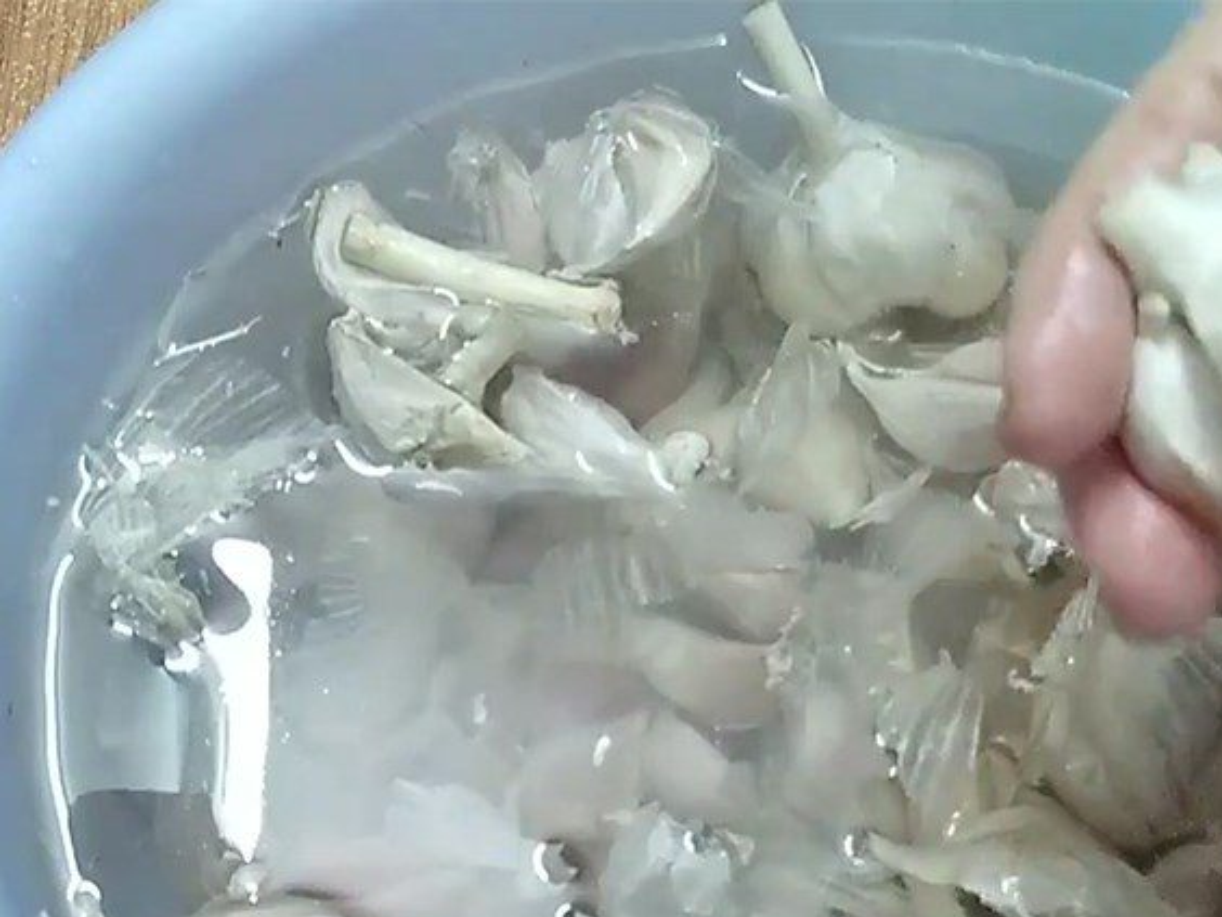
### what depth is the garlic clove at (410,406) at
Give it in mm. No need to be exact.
I'd estimate 387 mm.

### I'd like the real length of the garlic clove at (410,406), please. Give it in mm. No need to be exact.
My estimate is 31 mm.

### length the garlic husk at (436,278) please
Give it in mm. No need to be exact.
I'd guess 43 mm.

